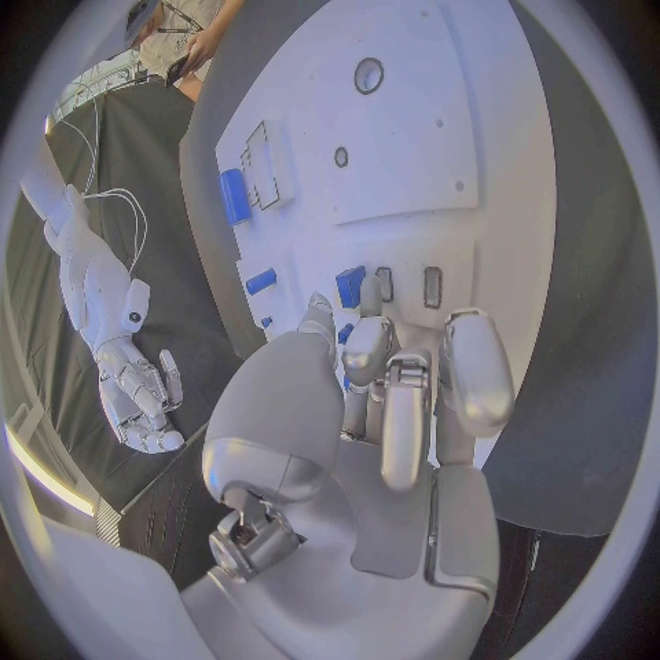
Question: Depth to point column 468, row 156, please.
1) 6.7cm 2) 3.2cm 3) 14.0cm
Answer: 1)

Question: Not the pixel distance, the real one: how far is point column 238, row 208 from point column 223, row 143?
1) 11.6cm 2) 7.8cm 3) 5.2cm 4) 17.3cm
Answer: 1)

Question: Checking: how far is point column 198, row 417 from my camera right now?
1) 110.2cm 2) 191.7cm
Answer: 1)

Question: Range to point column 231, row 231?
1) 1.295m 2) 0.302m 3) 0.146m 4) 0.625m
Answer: 2)

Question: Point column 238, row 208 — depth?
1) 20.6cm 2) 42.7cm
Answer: 1)

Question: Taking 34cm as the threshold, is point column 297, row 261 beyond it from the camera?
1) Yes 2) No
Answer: 2)

